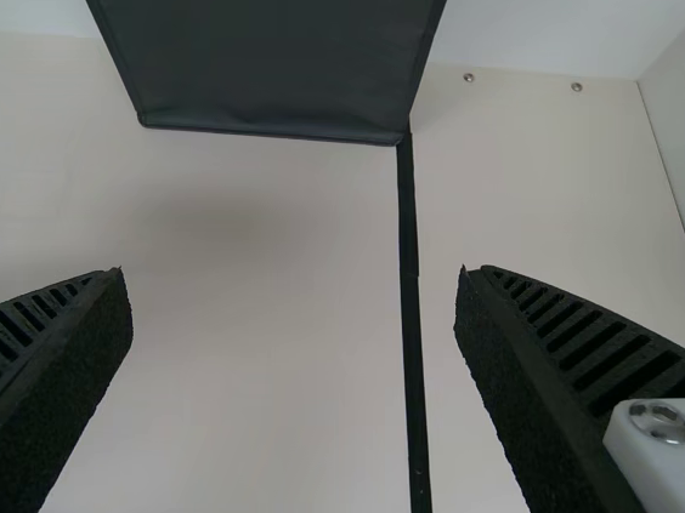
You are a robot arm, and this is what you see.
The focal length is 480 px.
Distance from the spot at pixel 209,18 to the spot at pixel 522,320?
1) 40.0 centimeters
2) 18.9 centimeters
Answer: 1) 40.0 centimeters
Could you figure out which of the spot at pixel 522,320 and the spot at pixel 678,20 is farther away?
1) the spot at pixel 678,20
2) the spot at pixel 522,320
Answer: 1) the spot at pixel 678,20
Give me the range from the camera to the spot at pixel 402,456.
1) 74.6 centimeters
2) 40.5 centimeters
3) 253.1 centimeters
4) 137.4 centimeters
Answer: 2) 40.5 centimeters
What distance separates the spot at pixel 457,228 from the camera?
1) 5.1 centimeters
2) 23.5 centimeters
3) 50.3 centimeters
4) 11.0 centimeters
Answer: 3) 50.3 centimeters
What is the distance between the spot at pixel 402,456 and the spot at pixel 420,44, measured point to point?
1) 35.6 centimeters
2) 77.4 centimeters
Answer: 1) 35.6 centimeters
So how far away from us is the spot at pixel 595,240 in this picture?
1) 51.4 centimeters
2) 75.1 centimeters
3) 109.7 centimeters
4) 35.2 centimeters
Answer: 1) 51.4 centimeters
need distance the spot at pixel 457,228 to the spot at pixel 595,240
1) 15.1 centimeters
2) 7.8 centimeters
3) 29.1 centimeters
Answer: 1) 15.1 centimeters
